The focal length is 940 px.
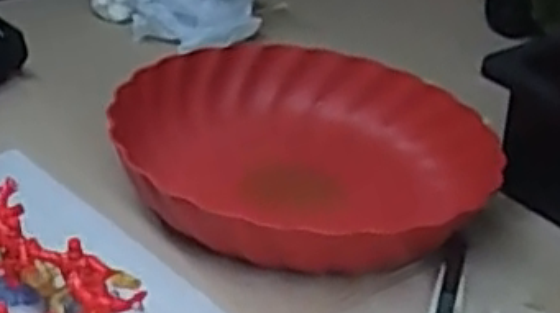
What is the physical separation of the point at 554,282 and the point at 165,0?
0.39 meters

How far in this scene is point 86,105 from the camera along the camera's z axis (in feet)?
2.31

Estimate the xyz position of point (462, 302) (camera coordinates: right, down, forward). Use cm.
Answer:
(9.9, 7.9, 52.2)

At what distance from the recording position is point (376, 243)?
514 mm

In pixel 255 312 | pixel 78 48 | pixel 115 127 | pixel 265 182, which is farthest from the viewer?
pixel 78 48

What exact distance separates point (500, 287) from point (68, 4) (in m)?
0.50

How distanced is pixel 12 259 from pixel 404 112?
0.32 metres

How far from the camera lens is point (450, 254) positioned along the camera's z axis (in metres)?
0.56

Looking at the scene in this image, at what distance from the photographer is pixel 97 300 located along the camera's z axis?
444 millimetres

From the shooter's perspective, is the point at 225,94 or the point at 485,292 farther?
the point at 225,94

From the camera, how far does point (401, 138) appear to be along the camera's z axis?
0.68 meters

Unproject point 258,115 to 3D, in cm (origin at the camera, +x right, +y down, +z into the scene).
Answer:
(-1.6, -3.1, 69.6)

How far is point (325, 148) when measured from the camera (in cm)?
66.9

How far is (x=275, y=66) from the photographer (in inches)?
27.56

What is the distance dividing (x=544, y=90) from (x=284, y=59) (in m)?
0.20

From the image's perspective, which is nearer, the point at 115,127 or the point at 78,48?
the point at 115,127

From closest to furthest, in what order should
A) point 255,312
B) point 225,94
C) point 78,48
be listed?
point 255,312 < point 225,94 < point 78,48

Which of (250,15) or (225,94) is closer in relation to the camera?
(225,94)

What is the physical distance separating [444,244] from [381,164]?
120 mm

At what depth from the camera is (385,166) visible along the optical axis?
66.8cm

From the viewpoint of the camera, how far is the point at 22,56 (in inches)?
27.12

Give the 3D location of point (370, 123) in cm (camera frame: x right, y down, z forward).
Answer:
(6.5, -2.4, 68.6)

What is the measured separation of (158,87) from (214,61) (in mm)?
58
